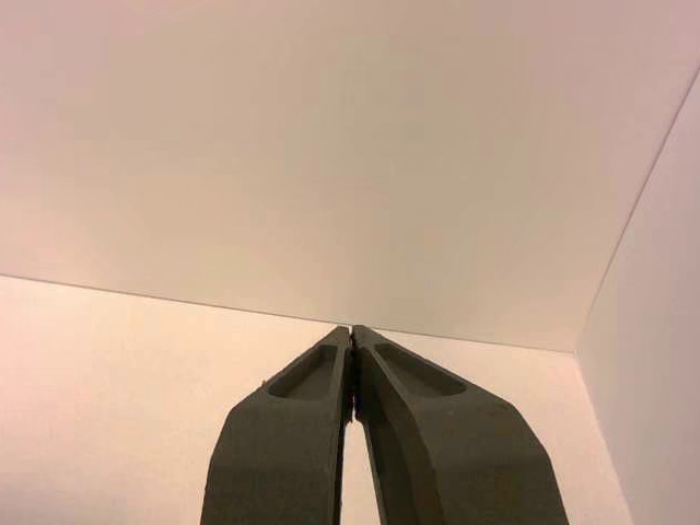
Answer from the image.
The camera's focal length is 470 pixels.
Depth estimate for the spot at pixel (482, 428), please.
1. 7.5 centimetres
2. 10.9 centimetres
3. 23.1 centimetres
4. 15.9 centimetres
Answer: 1. 7.5 centimetres
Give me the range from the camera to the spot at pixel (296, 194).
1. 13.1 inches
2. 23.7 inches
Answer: 2. 23.7 inches
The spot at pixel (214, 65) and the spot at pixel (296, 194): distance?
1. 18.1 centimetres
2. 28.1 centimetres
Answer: 1. 18.1 centimetres
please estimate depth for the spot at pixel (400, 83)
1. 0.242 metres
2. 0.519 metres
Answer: 2. 0.519 metres
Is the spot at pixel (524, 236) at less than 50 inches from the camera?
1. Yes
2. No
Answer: 1. Yes
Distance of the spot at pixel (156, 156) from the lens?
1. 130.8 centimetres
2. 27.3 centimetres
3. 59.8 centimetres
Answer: 3. 59.8 centimetres
